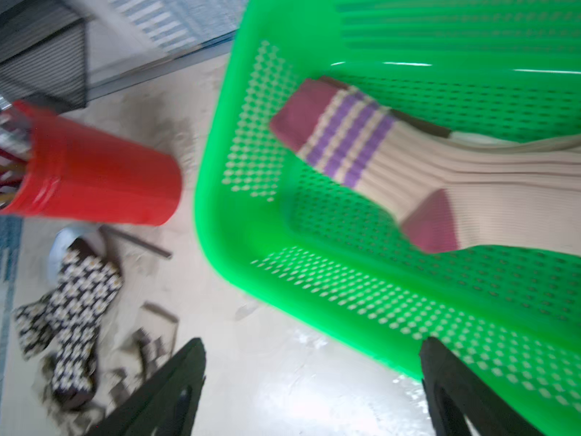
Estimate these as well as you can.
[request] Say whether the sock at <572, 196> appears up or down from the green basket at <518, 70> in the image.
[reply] down
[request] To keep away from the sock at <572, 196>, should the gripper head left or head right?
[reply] left
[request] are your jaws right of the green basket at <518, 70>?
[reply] nope
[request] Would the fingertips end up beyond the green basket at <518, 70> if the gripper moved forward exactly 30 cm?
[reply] yep
